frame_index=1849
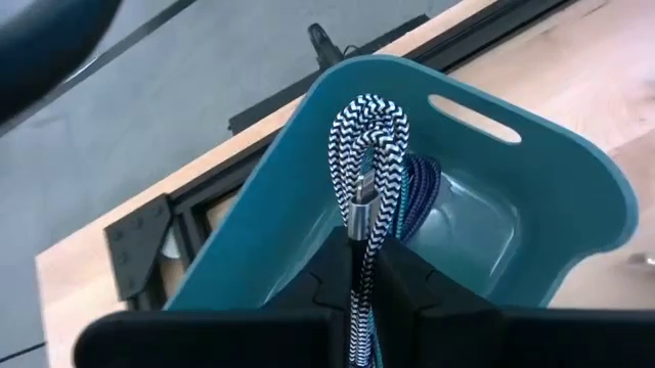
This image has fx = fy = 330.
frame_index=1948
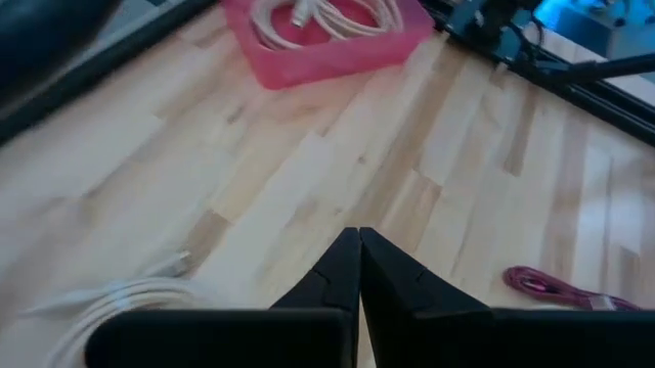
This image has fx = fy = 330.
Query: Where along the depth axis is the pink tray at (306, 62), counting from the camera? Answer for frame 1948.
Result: About 40.5 cm
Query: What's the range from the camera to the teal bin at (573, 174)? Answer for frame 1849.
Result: About 13.7 cm
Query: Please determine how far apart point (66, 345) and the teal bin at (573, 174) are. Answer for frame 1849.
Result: About 37.6 cm
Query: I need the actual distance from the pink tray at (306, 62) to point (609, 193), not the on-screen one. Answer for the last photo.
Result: About 45.6 cm
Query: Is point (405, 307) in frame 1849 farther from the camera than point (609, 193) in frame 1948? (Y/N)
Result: N
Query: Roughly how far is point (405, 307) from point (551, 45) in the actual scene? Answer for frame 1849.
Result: About 23.1 cm
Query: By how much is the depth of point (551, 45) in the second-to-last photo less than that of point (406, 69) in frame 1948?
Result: 28.3 cm
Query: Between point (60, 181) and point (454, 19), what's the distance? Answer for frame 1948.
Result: About 59.0 cm
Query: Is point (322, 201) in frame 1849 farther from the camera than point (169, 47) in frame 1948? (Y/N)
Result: N
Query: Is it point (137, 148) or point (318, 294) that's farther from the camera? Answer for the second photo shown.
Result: Point (137, 148)
